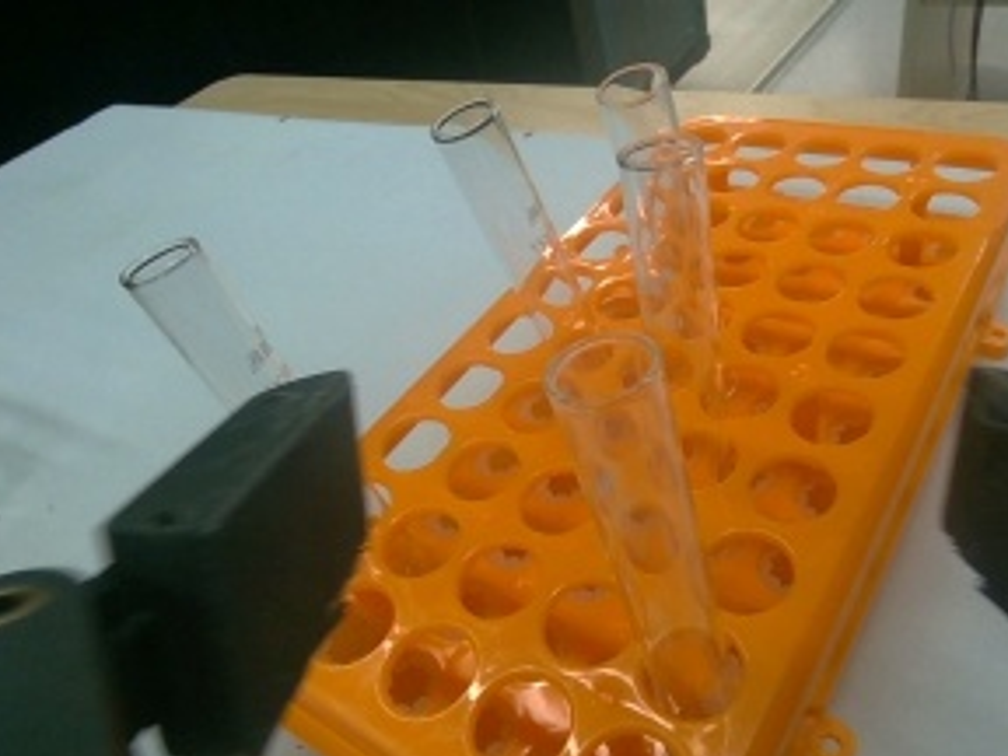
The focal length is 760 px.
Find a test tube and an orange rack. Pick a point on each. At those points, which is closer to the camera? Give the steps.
Test tube: at (603, 376), depth ≈ 10.3 cm
Orange rack: at (470, 701), depth ≈ 13.9 cm
Depths: 10.3 < 13.9
Closer to the camera: test tube
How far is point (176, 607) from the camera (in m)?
0.07
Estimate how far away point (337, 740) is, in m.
0.14
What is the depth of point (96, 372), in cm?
33.1
